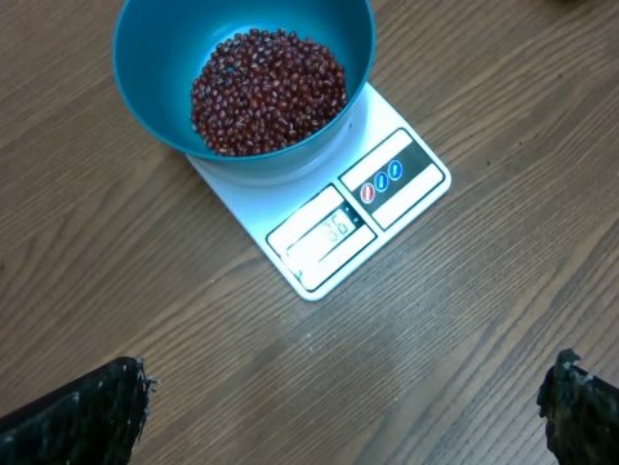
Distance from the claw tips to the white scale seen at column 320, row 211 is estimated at 236 mm.
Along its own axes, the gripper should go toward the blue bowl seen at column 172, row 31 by 131 mm to the left and 71 mm up.
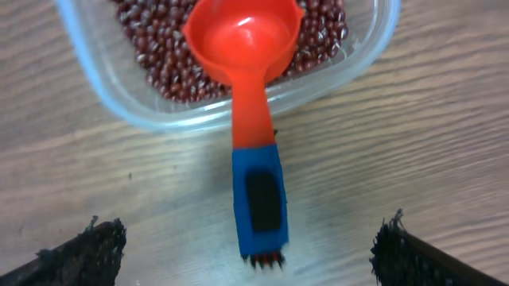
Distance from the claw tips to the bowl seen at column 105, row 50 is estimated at 120 mm.
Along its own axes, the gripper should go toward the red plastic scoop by 8 mm to the left and 66 mm up.
